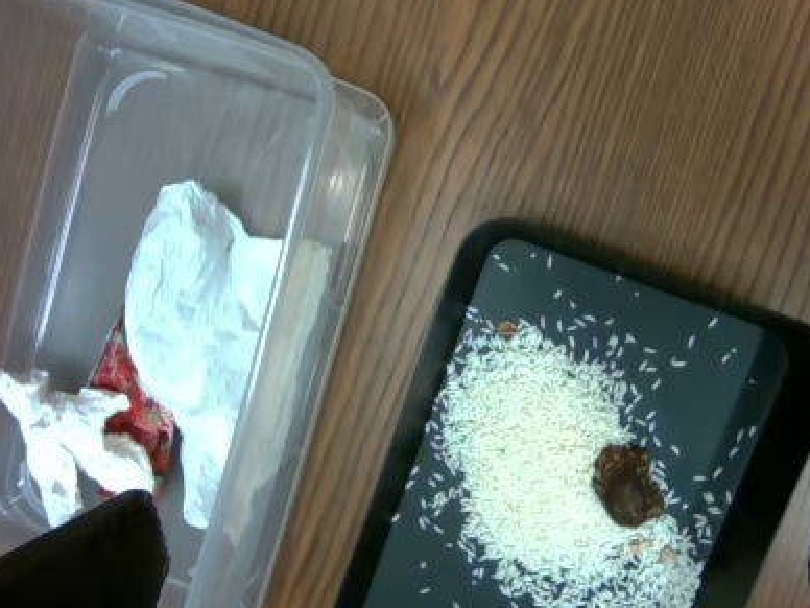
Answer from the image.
Would the black tray at (773, 389) remain out ahead of the end effector after it moves 30 cm forward?
=> no
So is the red wrapper at (136, 400) left of the fingers, or right of them? Reply in plain English.
=> The red wrapper at (136, 400) lies to the gripper's left.
sideways offset the black tray at (773, 389) vs gripper
Reply in plain English.
=> To be in line with the black tray at (773, 389), the fingertips should slide 15.0 cm to the right.
how far is the hand from the brown scrap at (627, 483) at the finger tips
Reply in plain English.
=> The brown scrap at (627, 483) lies roughly 28.7 cm from the fingertips.
how far till the fingertips are even with the napkin at (199, 326)
Reply in plain English.
=> Depth-wise, along the approach, the napkin at (199, 326) lies in front of the fingers by 23.9 cm.
how much further forward from fingertips to the red wrapper at (136, 400)
Reply in plain English.
=> For the fingertips to be even with the red wrapper at (136, 400), the arm must advance 23.1 cm.
Should you shift left or right to be lined up with the napkin at (199, 326)? Reply in plain English.
=> With the gripper as reference, the napkin at (199, 326) sits to the left.
